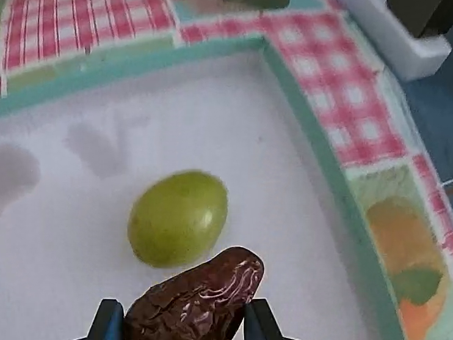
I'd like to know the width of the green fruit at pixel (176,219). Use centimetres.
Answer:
About 4 cm.
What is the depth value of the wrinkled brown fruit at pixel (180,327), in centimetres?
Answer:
Close to 11 cm.
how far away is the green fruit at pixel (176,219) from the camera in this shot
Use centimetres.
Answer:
The camera is 16 cm from the green fruit at pixel (176,219).
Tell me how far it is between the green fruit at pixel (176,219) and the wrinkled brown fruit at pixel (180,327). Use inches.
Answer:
About 2 in.
